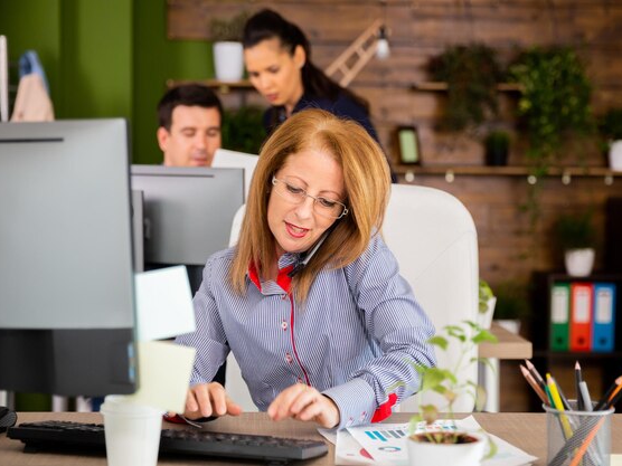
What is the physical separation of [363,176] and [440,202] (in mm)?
296

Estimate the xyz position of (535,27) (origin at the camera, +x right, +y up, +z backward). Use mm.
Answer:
(1103, 1013, -4896)

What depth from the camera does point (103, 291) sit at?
104cm

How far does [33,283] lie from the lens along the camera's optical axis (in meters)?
1.07

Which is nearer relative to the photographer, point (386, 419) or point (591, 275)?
point (386, 419)

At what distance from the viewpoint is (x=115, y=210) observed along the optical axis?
1031 millimetres

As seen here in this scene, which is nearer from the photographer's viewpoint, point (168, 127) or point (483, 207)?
point (168, 127)

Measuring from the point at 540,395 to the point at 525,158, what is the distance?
3841mm

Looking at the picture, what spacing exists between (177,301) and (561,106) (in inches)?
157

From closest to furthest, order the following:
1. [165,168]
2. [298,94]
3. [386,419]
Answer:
[386,419], [165,168], [298,94]

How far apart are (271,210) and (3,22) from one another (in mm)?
2967

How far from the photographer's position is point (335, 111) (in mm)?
3036

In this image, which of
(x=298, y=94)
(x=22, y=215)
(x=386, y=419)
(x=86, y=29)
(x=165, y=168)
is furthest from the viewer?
(x=86, y=29)

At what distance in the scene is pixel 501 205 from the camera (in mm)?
4988

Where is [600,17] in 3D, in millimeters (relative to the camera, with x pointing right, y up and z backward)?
(1429, 1067, -4922)

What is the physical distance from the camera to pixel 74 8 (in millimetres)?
4523

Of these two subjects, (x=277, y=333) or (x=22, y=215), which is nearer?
(x=22, y=215)

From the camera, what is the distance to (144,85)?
4.83 metres

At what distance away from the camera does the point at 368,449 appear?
129 centimetres

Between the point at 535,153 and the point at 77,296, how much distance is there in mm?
4010

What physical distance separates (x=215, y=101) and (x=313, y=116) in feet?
6.21

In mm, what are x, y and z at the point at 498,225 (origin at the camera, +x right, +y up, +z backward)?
(939, 39, -4988)

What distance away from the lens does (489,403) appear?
299 centimetres
